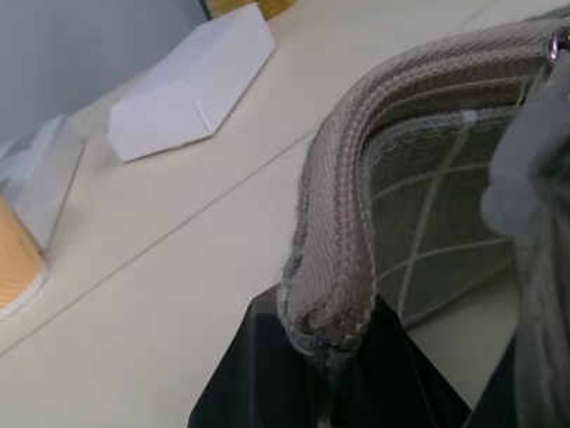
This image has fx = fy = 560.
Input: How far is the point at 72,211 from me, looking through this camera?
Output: Somewhere near 38.6 cm.
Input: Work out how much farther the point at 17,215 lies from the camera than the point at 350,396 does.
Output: 27.5 cm more distance.
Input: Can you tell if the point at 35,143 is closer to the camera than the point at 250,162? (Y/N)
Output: N
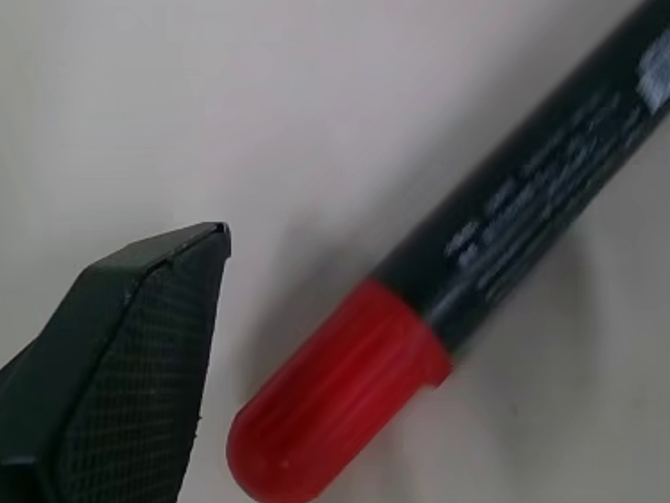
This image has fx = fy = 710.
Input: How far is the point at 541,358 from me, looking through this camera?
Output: Somewhere near 11.8 cm.
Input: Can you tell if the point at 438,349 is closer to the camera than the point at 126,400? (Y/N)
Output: N
